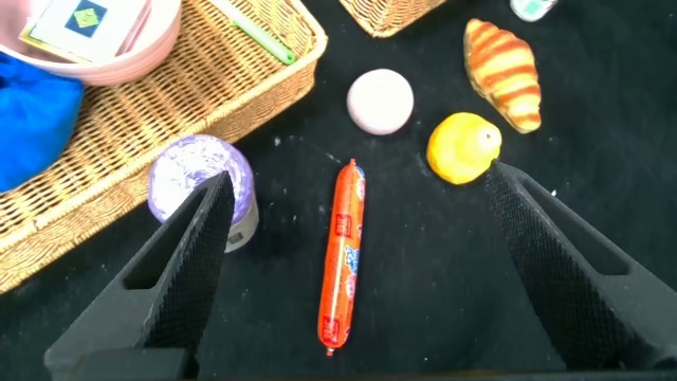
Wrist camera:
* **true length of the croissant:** 123 millimeters.
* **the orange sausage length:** 176 millimeters.
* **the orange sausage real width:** 28 millimeters.
